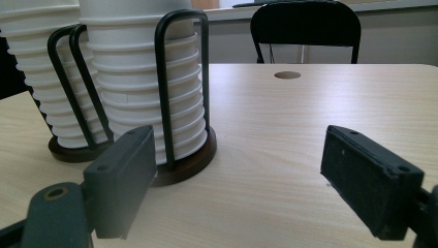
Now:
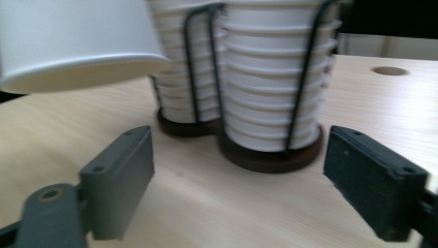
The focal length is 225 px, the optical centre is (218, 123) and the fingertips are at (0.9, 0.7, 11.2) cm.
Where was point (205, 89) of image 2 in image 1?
[91, 110]
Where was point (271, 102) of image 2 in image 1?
[144, 117]
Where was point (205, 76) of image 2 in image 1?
[87, 98]
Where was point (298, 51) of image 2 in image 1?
[153, 66]
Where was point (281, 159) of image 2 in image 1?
[168, 171]
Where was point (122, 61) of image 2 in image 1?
out of view
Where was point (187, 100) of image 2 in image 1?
[76, 124]
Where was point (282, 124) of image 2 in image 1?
[161, 136]
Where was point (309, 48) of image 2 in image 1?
[160, 62]
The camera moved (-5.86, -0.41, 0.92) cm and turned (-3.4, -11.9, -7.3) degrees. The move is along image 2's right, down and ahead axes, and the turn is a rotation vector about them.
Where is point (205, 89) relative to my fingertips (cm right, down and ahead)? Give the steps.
Same point in image 1: (91, 110)
Lens distortion: small
Corrected for the turn = (91, 110) rotated by (3.4, 11.9, 7.3) degrees = (149, 86)
Disparity in x = 149 − 205 = -56 px
Pixels from centre = 149 − 218 = -69 px
Depth = (focal length × move right − pixels from centre × move ahead) / disparity = (225 × (-5.86) − (-69) × 0.92) / (-56) = (-1318.5 − (-63.48)) / (-56) = -1255.02 / (-56) = 22.4 cm
Right of the camera = (x − centre x) × depth / focal length = (205 − 218) × 22.4 / 225 = -1.3 cm
Down from the camera = (y − centre y) × depth / focal length = (89 − 123) × 22.4 / 225 = -3.4 cm
Offset = (right, down, depth) − fingertips = (-1.3, -3.4, 22.4) − (0.9, 0.7, 11.2) = (-2.2, -4.1, 11.2) cm
Would closing now pinch that exact spot? no
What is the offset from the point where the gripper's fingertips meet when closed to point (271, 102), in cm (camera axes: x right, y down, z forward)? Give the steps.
Same point in image 1: (144, 117)
Lens distortion: small
Corrected for the turn = (144, 117) rotated by (3.4, 11.9, 7.3) degrees = (195, 98)
Disparity in x = 195 − 271 = -76 px
Pixels from centre = 195 − 218 = -23 px
Depth = (focal length × move right − pixels from centre × move ahead) / disparity = (225 × (-5.86) − (-23) × 0.92) / (-76) = (-1318.5 − (-21.16)) / (-76) = -1297.34 / (-76) = 17.1 cm
Right of the camera = (x − centre x) × depth / focal length = (271 − 218) × 17.1 / 225 = 4.0 cm
Down from the camera = (y − centre y) × depth / focal length = (102 − 123) × 17.1 / 225 = -1.6 cm
Offset = (right, down, depth) − fingertips = (4.0, -1.6, 17.1) − (0.9, 0.7, 11.2) = (3.1, -2.3, 5.9) cm
Would closing now pinch that exact spot? no
